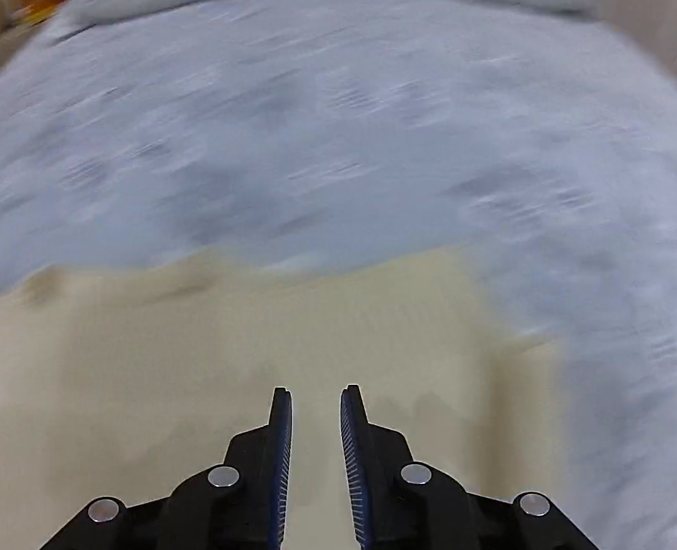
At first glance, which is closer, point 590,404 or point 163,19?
point 590,404

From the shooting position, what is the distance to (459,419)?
0.614 feet

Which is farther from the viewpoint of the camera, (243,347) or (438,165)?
(438,165)

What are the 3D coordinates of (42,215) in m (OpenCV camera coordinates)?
(-0.260, -0.059, 0.268)

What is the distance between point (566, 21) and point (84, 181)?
3.390ft

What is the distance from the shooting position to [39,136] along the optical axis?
344 millimetres

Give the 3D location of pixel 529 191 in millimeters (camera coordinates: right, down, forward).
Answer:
(159, -71, 290)

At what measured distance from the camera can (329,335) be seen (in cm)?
21.4

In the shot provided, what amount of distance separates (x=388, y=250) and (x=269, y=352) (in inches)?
3.97

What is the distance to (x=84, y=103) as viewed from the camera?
1.246ft

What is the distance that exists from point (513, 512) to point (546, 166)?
327mm

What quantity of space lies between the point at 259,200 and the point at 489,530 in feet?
0.824

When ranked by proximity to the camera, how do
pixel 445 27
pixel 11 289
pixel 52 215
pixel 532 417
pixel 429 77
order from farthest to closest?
pixel 445 27
pixel 429 77
pixel 52 215
pixel 11 289
pixel 532 417

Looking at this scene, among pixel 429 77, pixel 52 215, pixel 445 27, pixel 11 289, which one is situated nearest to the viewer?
pixel 11 289

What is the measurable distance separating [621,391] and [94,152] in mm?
482

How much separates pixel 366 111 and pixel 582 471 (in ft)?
1.098

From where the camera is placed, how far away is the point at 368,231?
0.258m

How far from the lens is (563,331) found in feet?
0.721

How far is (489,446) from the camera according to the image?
17.9cm

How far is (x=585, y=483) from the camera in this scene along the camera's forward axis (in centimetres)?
16.5

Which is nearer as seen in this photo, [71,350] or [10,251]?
[71,350]

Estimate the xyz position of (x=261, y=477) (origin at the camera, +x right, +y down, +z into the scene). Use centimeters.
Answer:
(-1.7, 4.6, 7.8)

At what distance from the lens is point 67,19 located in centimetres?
60.2
